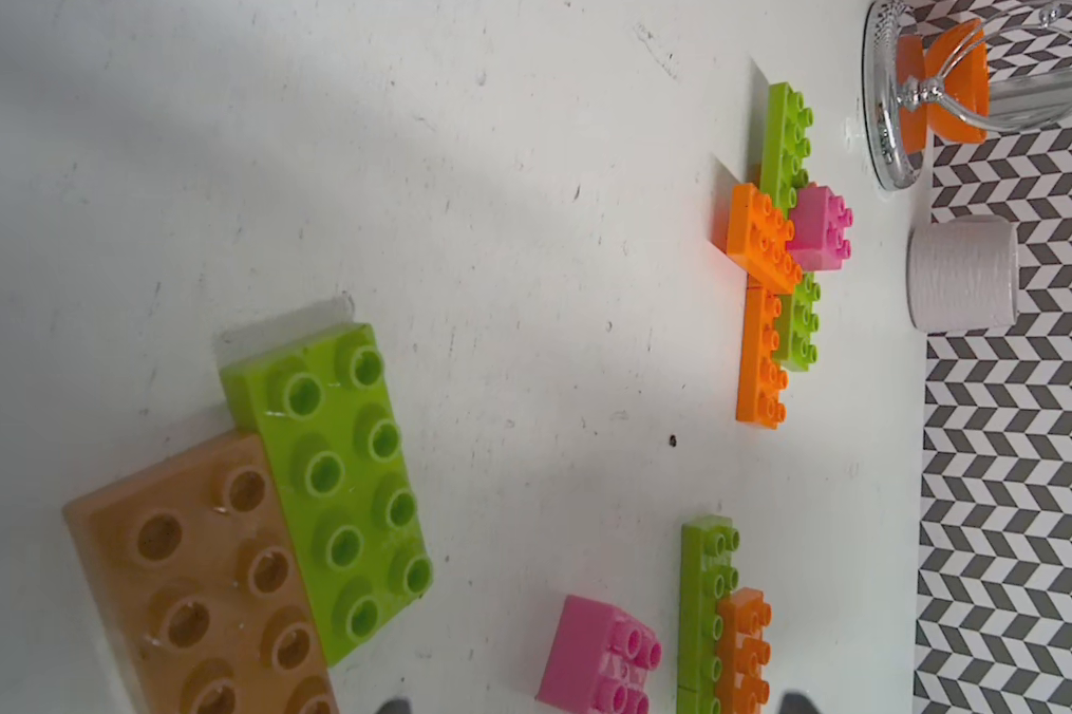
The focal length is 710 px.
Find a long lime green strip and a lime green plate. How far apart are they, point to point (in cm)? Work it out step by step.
Long lime green strip: pixel (697, 596), depth ≈ 29.8 cm
Lime green plate: pixel (346, 486), depth ≈ 15.8 cm
Gap across the image ≈ 13.1 cm
Depth gap = 29.8 - 15.8 = 14.0 cm
Distance = sqrt(gap across the image^2 + depth gap^2) = sqrt(13.1^2 + 14.0^2) = 19.2 cm
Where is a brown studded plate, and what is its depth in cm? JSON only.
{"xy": [205, 617], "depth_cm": 13.0}
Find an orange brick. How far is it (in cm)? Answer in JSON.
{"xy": [743, 674], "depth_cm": 30.4}
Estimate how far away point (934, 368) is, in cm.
79.2
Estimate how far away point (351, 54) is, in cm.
17.2
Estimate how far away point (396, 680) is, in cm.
18.1
